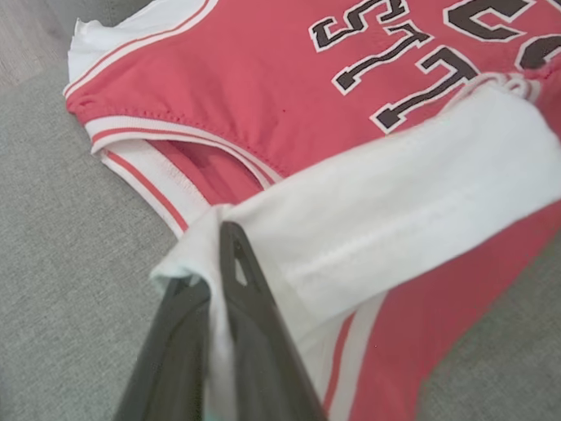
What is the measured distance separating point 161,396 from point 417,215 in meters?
0.09

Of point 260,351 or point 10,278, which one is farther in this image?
point 10,278

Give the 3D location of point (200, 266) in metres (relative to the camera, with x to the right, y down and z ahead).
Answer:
(-0.017, 0.012, 0.085)

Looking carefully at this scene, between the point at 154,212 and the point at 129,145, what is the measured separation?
39 millimetres

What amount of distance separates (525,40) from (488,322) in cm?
15.0

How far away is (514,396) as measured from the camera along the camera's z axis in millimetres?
158

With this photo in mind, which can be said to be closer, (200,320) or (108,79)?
(200,320)

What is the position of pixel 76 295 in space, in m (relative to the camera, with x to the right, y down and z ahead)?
(-0.092, 0.039, 0.168)

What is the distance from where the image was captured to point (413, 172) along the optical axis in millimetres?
119

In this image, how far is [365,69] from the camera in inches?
8.51

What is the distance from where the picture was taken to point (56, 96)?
0.24 m

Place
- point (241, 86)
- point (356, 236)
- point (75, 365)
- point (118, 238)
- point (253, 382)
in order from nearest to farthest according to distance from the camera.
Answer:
point (253, 382) < point (356, 236) < point (75, 365) < point (118, 238) < point (241, 86)

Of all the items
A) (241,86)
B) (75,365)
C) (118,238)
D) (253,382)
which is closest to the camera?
(253,382)

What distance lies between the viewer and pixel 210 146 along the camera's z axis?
195 millimetres

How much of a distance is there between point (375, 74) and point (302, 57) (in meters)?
0.04

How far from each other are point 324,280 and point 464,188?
1.83 inches

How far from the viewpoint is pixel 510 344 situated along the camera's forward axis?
165 mm

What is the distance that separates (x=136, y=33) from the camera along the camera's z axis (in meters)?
0.25

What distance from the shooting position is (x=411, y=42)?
224 mm

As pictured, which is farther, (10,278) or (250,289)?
(10,278)

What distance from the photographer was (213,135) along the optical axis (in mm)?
193

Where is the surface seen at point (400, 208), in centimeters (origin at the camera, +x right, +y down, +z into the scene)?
(3.3, -0.1, 11.8)

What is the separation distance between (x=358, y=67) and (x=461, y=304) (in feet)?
0.41
